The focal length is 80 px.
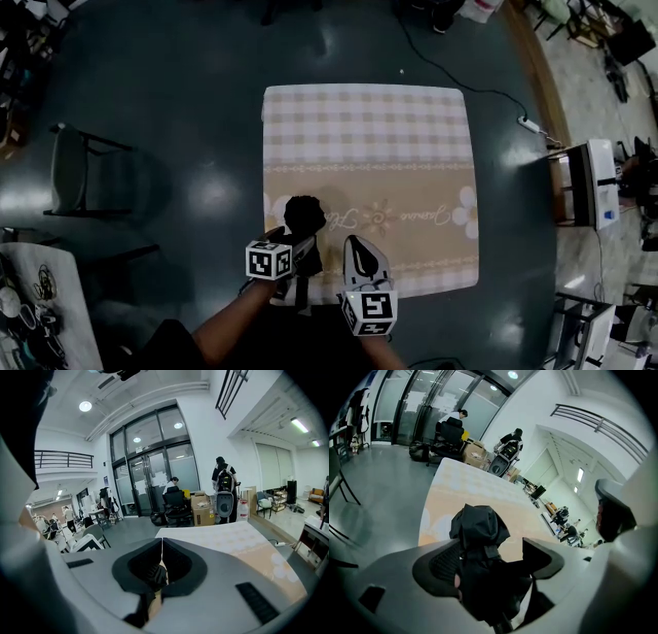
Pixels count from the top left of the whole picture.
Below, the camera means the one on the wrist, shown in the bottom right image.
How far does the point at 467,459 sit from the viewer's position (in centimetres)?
142.9

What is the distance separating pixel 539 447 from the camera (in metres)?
2.434

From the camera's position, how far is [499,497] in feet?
1.336

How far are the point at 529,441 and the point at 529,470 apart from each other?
154.1cm

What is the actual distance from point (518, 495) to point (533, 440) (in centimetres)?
292.0

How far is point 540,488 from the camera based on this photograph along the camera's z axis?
14.812ft

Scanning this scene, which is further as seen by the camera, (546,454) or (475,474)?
(546,454)

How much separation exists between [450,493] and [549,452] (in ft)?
14.766

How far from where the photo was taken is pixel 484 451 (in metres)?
1.775

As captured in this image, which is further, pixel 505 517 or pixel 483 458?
pixel 483 458

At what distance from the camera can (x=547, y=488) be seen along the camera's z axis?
510.8cm

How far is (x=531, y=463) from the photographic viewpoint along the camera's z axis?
2955mm

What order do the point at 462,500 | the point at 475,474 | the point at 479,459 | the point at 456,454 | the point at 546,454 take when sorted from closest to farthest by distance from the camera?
the point at 462,500, the point at 475,474, the point at 456,454, the point at 479,459, the point at 546,454

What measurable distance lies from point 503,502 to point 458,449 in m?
1.516

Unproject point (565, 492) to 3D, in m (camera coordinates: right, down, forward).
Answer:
(4.918, -0.573, 4.130)

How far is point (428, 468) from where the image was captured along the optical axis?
3.913 feet

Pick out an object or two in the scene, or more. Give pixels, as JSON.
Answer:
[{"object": "umbrella", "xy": [479, 530]}]

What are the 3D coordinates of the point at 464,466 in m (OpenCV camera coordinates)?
(-0.165, -0.207, 0.418)
